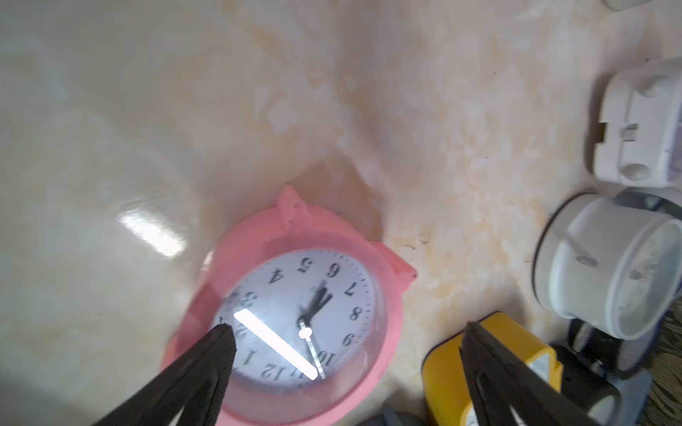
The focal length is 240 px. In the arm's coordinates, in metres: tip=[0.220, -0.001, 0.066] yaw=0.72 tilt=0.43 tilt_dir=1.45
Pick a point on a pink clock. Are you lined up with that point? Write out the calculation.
Pink clock: at (306, 317)
Spot straight below the gripper: (327, 301)
Gap right in the picture ≈ -0.010 m
Gap up in the picture ≈ -0.006 m
Picture right, in the arm's axes = (cos(yaw), sin(yaw)) = (cos(0.72), sin(0.72)) = (0.752, 0.659)
Picture up, in the arm's axes = (-sin(yaw), cos(yaw)) = (-0.659, 0.752)
Move = gap right * picture right + gap up * picture up = -0.010 * (0.752, 0.659) + (-0.006) * (-0.659, 0.752) = (-0.004, -0.011) m
Goal = tip + move = (0.220, -0.001) + (-0.004, -0.011) = (0.216, -0.012) m
Length of the move = sqrt((-0.004)^2 + (-0.011)^2) = 0.012 m
Lined up (within 0.02 m)? 0.012 < 0.02, so yes
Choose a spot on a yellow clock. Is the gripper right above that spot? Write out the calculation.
Yellow clock: at (442, 376)
Spot straight below the gripper: (327, 301)
Gap right in the picture ≈ 0.092 m
Gap up in the picture ≈ -0.085 m
Picture right, in the arm's axes = (cos(yaw), sin(yaw)) = (cos(0.72), sin(0.72)) = (0.752, 0.659)
Picture up, in the arm's axes = (-sin(yaw), cos(yaw)) = (-0.659, 0.752)
Move = gap right * picture right + gap up * picture up = 0.092 * (0.752, 0.659) + (-0.085) * (-0.659, 0.752) = (0.125, -0.003) m
Goal = tip + move = (0.220, -0.001) + (0.125, -0.003) = (0.345, -0.004) m
Length of the move = sqrt(0.125^2 + (-0.003)^2) = 0.125 m
Lined up (within 0.02 m)? 0.125 >= 0.02, so no
